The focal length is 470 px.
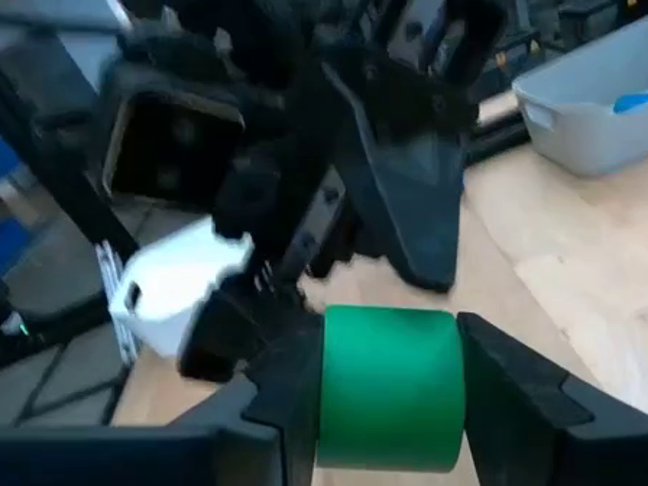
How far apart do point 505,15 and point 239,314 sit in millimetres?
132

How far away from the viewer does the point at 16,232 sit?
146.73 inches

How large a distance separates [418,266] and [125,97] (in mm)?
112

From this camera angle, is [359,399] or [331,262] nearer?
[359,399]

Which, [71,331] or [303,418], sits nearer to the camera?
[303,418]

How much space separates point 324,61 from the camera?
13.2 cm

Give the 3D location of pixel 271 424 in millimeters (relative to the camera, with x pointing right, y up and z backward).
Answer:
(-7, -23, -60)

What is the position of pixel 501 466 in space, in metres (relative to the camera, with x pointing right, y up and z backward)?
(0.030, -0.038, -0.077)

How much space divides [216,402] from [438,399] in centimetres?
4.7

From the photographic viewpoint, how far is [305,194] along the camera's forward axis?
0.566ft

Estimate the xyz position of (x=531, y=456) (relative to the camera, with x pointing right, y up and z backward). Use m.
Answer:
(0.030, -0.031, -0.066)

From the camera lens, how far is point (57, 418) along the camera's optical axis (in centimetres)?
53.9

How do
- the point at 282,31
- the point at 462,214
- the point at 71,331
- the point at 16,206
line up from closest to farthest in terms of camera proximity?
the point at 282,31
the point at 462,214
the point at 71,331
the point at 16,206

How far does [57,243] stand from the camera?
12.454 ft

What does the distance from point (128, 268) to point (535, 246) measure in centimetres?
46.9

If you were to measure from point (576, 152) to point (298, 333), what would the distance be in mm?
450

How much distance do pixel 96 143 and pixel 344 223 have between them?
0.09 metres

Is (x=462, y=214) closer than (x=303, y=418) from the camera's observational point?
No

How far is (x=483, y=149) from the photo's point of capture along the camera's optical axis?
583 mm

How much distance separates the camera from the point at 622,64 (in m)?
0.53

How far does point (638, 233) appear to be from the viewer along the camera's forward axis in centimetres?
37.0

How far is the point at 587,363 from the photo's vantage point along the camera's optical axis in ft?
0.98

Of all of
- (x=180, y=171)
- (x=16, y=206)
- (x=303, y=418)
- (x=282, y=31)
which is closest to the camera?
(x=303, y=418)
